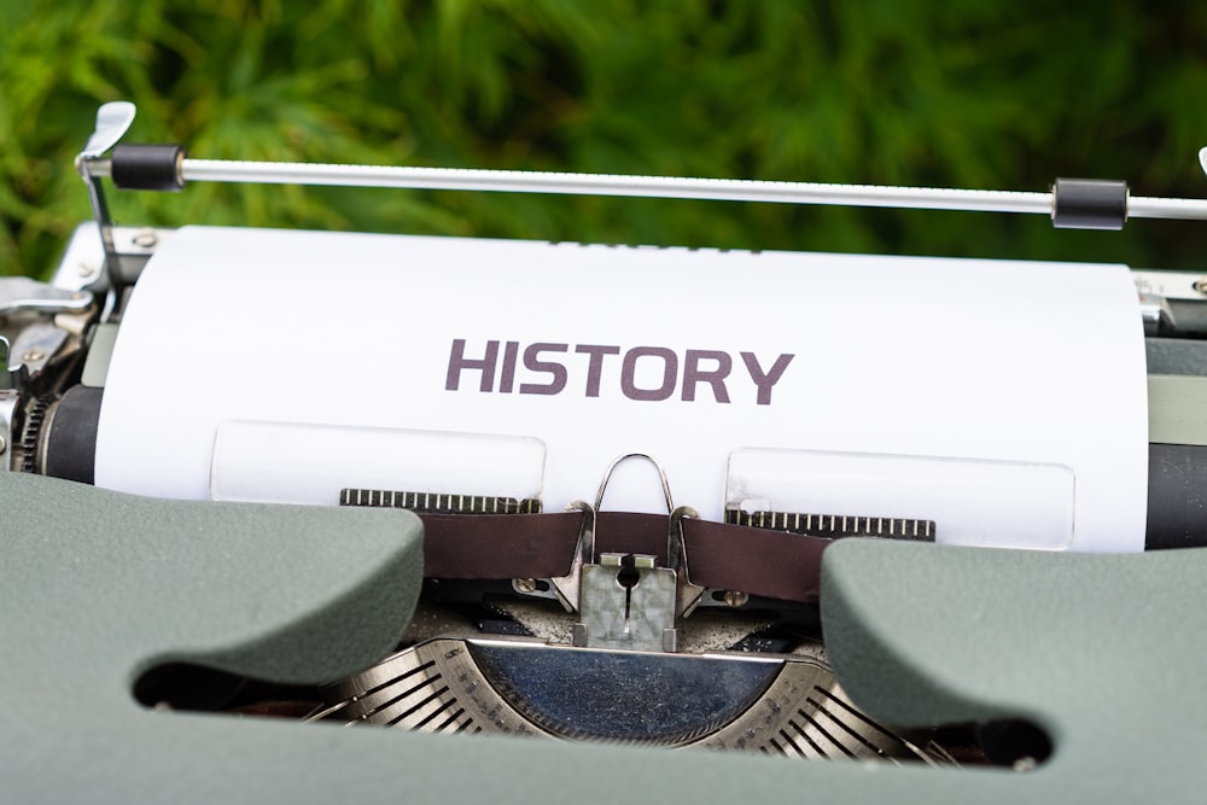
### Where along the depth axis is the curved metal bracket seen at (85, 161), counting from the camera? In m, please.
Roughly 0.452 m.

